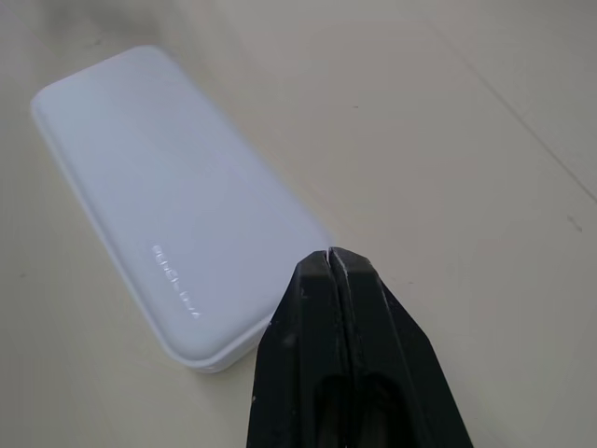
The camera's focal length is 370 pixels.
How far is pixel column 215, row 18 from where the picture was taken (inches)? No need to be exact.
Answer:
11
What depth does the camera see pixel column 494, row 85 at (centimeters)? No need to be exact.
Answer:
27
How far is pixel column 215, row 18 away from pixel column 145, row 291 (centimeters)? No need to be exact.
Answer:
23
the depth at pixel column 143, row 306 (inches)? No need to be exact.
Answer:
7
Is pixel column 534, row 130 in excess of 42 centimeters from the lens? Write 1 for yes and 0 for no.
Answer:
0
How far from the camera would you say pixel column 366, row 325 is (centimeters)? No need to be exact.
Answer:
6
